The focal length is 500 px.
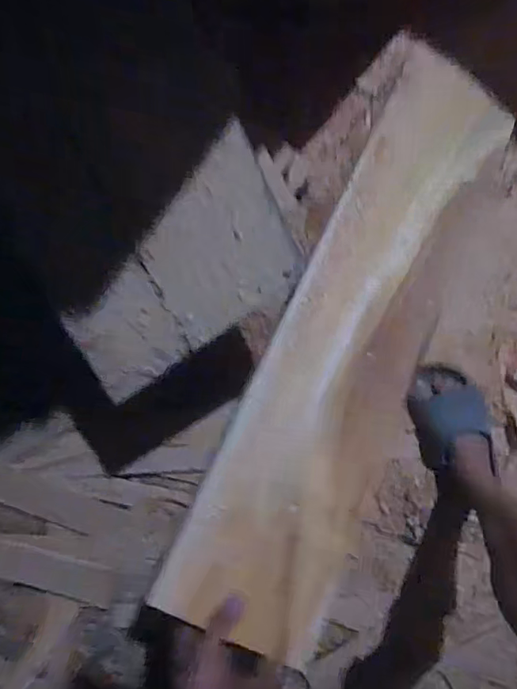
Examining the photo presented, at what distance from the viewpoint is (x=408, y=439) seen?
0.88m

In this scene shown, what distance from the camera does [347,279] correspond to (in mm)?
611

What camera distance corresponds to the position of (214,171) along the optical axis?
50.4cm

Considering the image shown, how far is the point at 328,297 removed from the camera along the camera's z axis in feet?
1.98

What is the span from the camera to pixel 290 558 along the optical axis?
1.816ft

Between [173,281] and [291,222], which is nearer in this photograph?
[173,281]

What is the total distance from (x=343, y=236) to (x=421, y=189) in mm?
127

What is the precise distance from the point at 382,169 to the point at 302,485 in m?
0.40

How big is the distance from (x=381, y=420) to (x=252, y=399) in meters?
0.15

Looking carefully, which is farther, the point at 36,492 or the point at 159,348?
the point at 36,492

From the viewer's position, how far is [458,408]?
845 millimetres

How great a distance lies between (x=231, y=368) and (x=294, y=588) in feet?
1.23

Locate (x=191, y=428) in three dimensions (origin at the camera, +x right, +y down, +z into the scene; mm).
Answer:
(-113, 140, 875)

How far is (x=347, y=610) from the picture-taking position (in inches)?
39.46

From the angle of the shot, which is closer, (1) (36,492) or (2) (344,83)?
(2) (344,83)

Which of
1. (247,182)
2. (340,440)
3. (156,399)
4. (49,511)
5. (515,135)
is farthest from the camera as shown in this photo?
(49,511)

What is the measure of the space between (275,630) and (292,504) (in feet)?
0.42

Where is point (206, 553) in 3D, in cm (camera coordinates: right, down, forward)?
(-5.3, 21.6, 54.0)

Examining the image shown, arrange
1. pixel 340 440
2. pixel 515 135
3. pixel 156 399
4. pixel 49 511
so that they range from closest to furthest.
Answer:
pixel 340 440 < pixel 515 135 < pixel 156 399 < pixel 49 511

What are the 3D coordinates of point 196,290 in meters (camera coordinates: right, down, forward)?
(-0.065, -0.059, 0.537)

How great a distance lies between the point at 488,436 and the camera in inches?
33.58

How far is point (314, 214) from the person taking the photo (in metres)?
0.79

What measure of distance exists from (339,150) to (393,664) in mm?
1230
